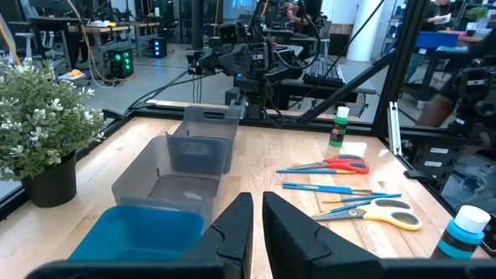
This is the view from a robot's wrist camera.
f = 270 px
Relative to my fingers, the bins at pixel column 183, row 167 are on my left.
Along the tool axis, the bins sit beyond the tool tip by 40.2 centimetres.
